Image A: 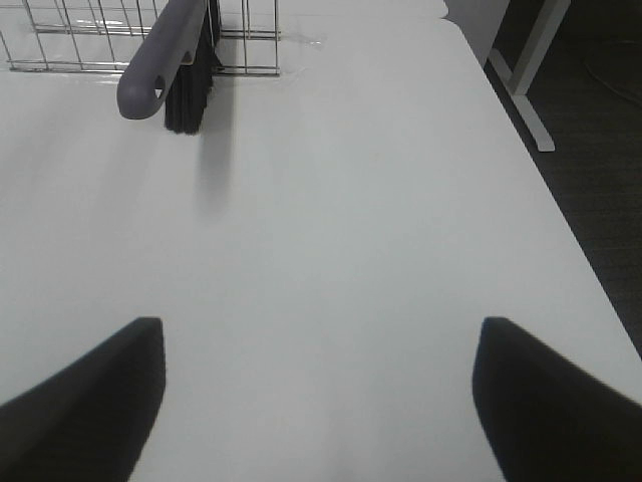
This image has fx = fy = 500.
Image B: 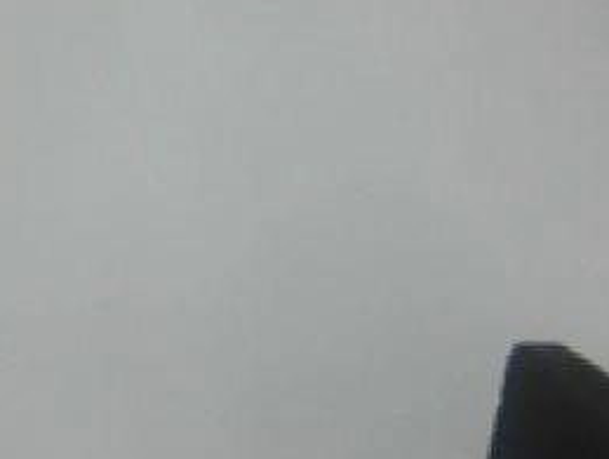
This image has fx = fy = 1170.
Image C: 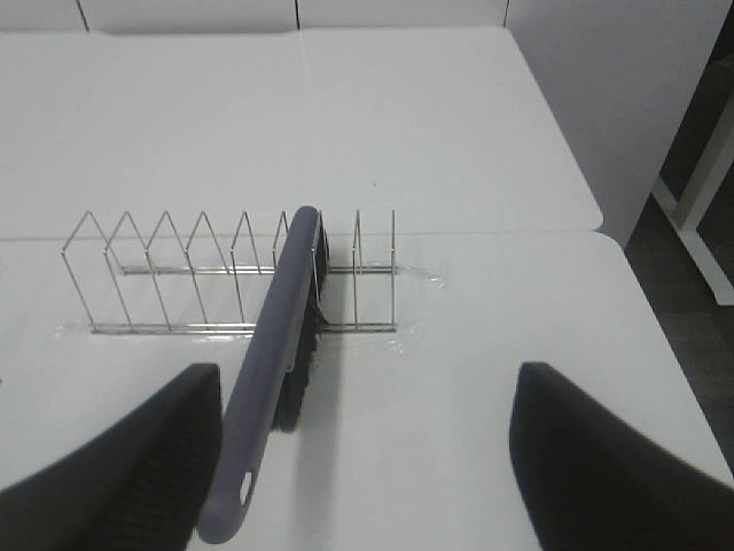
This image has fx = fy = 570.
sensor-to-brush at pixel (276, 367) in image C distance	387 millimetres
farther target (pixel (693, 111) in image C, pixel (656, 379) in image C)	Pixel (693, 111) in image C
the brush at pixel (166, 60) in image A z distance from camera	371 millimetres
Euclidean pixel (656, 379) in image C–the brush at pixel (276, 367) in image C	351 millimetres
